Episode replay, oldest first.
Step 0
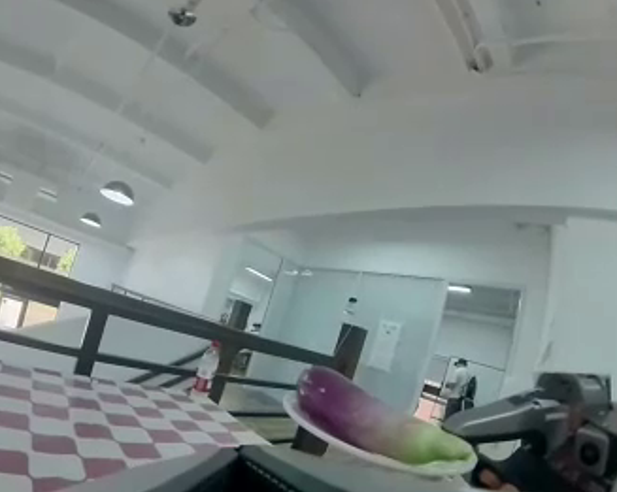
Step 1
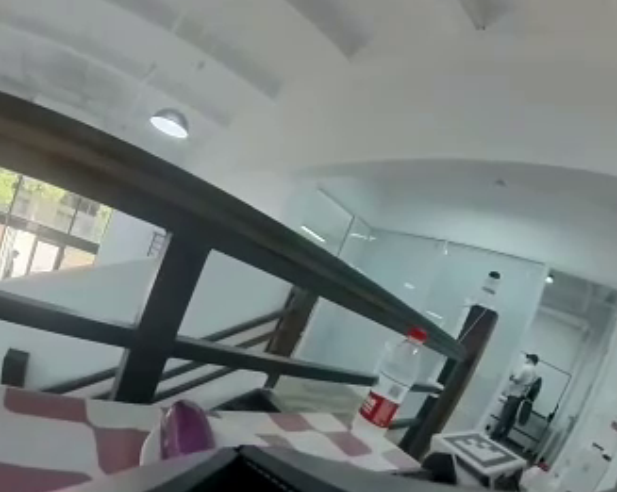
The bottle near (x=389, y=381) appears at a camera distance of fifty centimetres.
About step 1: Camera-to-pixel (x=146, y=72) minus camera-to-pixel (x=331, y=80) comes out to fifty-seven centimetres.
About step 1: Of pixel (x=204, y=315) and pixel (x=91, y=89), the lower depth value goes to pixel (x=204, y=315).
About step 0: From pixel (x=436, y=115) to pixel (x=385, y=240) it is two hundred twelve centimetres.
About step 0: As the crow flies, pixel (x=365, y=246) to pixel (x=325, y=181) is two hundred six centimetres.
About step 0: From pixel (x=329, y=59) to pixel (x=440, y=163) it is one hundred fifty-two centimetres.
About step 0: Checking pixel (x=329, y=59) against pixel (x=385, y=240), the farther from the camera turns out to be pixel (x=385, y=240).
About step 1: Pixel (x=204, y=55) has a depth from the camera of three hundred seventy-two centimetres.
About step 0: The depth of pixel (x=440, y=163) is two hundred thirty-two centimetres.
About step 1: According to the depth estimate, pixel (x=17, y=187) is three hundred eighty-eight centimetres from the camera.
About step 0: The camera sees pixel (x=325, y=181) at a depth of two hundred ninety-seven centimetres.
